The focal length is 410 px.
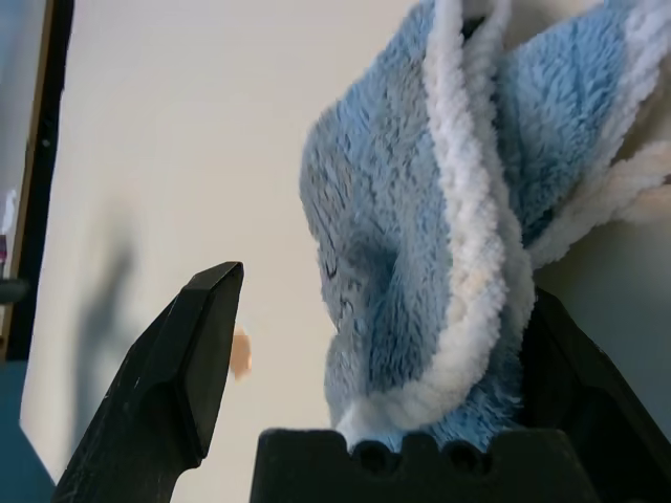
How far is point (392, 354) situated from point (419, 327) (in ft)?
0.037

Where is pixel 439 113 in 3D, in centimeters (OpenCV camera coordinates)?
(2.6, -3.2, 9.7)

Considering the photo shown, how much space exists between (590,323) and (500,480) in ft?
0.238

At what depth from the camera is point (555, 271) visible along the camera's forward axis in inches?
4.79

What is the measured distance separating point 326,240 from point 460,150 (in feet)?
0.152

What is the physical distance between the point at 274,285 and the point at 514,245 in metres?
0.146

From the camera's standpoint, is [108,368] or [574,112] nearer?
[574,112]

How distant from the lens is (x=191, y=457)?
0.274 feet

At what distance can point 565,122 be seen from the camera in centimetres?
10.0

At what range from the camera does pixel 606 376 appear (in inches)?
3.06

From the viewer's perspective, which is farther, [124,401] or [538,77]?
[538,77]

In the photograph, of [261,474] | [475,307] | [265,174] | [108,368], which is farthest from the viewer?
[108,368]

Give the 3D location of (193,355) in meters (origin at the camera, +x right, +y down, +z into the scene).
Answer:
(-0.026, 0.020, 0.079)

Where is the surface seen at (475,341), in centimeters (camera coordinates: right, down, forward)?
(3.0, 1.8, 8.4)

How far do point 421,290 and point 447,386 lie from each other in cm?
2.1

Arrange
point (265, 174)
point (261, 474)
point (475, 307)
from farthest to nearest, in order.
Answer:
point (265, 174)
point (475, 307)
point (261, 474)

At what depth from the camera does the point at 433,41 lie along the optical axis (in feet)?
0.334

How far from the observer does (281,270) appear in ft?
0.695

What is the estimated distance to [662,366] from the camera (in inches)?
3.91

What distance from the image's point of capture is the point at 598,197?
4.23 inches

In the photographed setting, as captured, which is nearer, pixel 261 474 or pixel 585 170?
pixel 261 474

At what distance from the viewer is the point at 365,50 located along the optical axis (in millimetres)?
181
